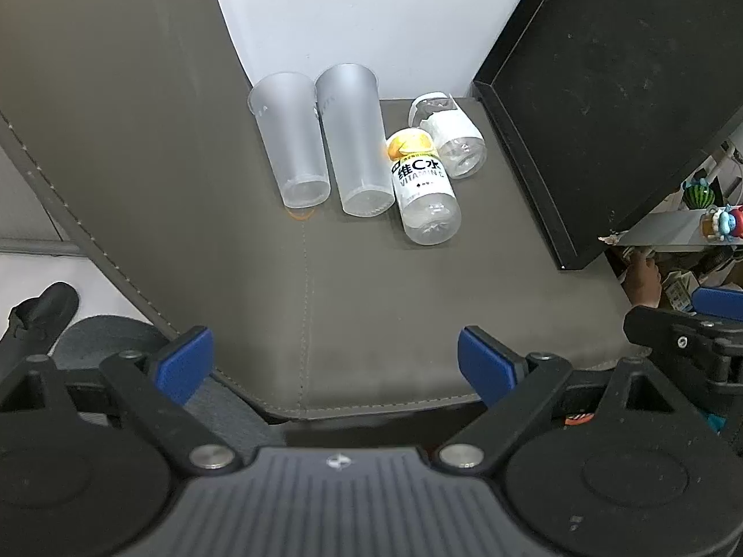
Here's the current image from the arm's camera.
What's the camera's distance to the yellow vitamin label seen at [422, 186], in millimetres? ~417 mm.
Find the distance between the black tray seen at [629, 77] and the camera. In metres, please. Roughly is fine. ~0.37 m.
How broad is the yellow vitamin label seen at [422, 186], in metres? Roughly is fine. ~0.05 m.
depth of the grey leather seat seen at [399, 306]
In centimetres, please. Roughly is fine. ~39 cm.
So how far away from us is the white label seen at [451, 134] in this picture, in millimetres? ~468 mm.
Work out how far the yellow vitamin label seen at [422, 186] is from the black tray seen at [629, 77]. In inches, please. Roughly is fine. ~11 in.
